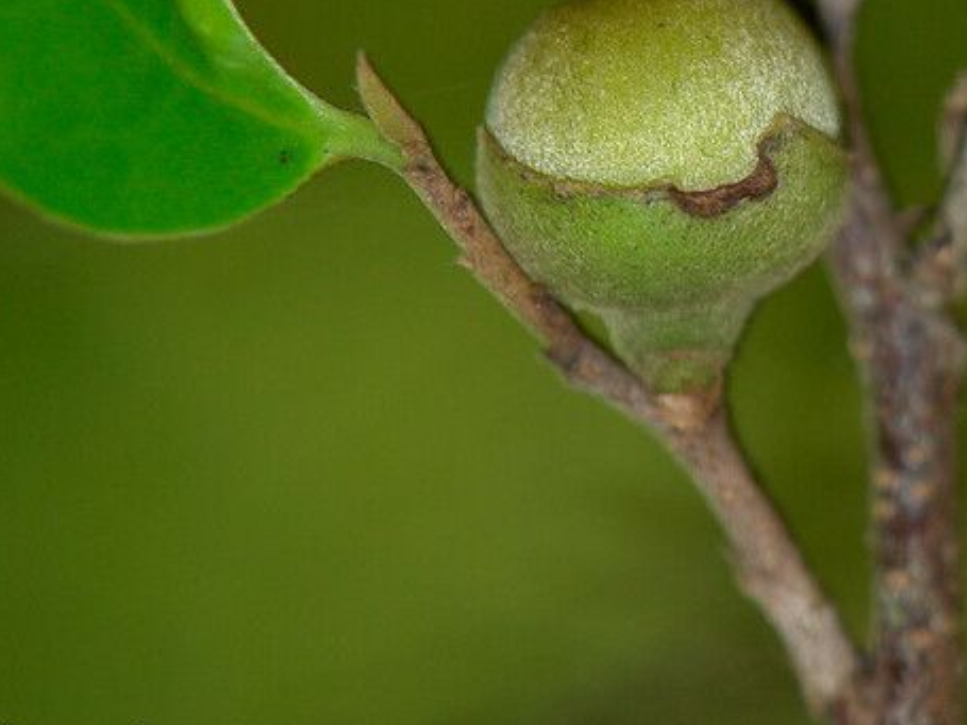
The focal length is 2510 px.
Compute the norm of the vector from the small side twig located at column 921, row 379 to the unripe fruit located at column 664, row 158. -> 2.4 cm
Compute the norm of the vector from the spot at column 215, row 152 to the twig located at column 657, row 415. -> 1.8 cm
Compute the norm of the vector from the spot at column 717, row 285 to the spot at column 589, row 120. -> 0.8 cm
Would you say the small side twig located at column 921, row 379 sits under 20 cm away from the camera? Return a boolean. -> True
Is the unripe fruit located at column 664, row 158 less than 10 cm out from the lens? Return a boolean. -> True
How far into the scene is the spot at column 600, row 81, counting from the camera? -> 8.0 cm
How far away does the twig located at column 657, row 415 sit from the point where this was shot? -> 8.9 cm
